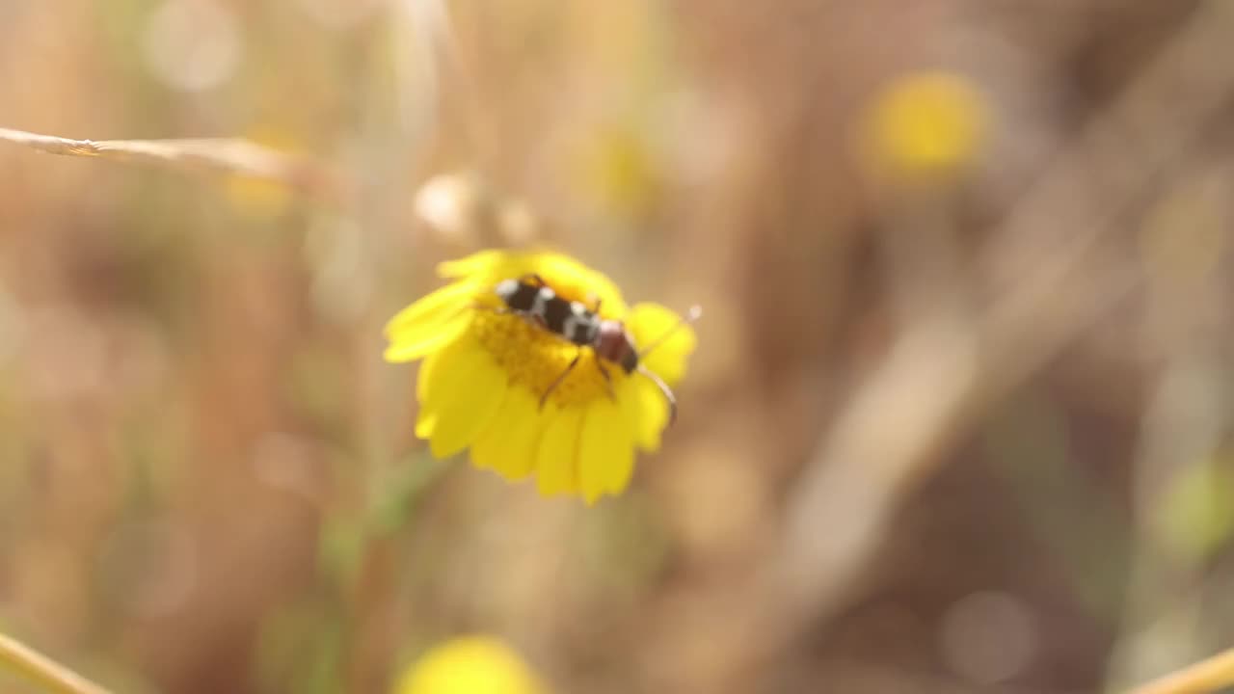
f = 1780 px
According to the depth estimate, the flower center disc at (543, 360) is 12.1 centimetres from the camera.
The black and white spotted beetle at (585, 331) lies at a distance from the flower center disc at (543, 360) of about 0.4 centimetres.
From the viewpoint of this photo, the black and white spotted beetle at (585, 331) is 12.3 centimetres away.
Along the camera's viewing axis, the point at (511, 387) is 12.0 centimetres out.
